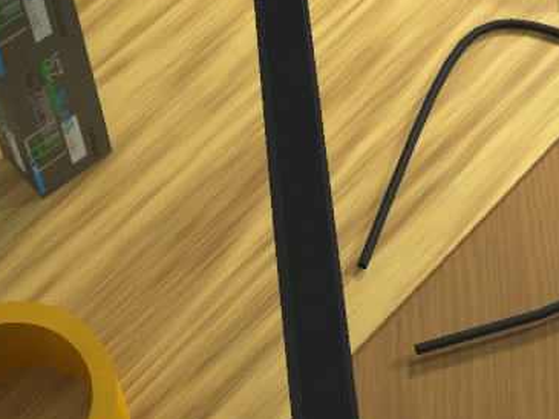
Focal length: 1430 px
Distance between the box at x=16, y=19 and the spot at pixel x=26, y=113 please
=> 6.5 centimeters
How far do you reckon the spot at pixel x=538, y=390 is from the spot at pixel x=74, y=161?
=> 25.8 centimeters
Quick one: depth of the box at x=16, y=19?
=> 62.0 centimeters
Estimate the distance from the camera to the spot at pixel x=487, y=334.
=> 68.0 centimeters
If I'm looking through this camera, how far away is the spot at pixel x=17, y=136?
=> 68.8 centimeters
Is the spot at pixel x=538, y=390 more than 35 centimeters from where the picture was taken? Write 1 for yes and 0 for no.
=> 1
